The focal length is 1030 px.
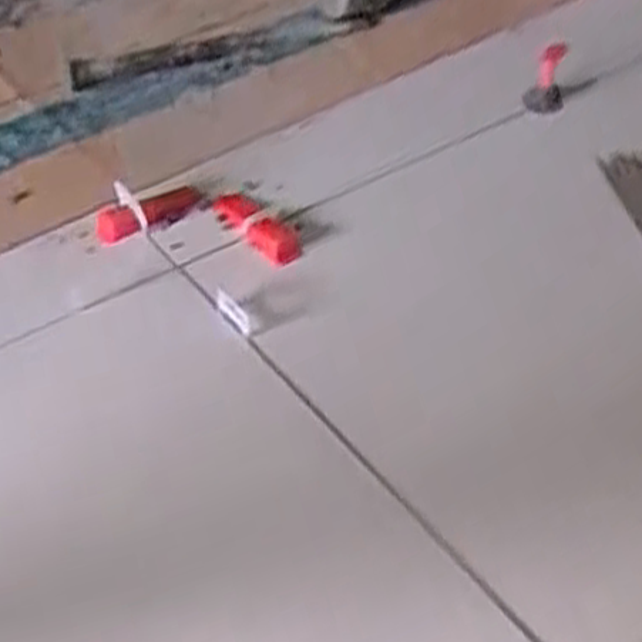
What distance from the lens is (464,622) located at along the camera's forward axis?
23.58 inches

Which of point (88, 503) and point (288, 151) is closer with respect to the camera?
point (88, 503)

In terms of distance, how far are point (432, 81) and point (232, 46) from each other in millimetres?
193

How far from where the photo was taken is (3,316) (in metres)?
0.699

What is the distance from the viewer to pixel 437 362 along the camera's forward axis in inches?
29.99

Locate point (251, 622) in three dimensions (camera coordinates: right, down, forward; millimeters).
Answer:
(-42, 184, 621)

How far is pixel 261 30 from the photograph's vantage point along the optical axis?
1.002 m

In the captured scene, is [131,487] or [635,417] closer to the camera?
[131,487]

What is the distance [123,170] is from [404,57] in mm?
365

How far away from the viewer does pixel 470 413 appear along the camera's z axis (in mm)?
752

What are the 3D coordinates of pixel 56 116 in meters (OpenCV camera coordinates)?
(-0.225, -0.174, 0.879)

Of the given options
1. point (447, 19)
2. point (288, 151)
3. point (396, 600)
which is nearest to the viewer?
point (396, 600)

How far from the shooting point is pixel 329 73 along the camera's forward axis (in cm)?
93.6

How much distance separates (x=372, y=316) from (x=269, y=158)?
0.203 meters

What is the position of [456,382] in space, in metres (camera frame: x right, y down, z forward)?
(0.099, 0.045, 0.763)

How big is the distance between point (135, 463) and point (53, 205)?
0.696 feet

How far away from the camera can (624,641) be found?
62.3cm

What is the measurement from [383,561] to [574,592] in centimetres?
11.8

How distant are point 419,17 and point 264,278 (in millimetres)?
423

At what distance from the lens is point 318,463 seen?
725 millimetres

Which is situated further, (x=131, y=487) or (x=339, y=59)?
(x=339, y=59)

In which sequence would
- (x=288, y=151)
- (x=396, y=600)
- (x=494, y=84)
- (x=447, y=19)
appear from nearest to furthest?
(x=396, y=600) < (x=288, y=151) < (x=494, y=84) < (x=447, y=19)

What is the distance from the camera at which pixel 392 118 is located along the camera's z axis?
0.884m
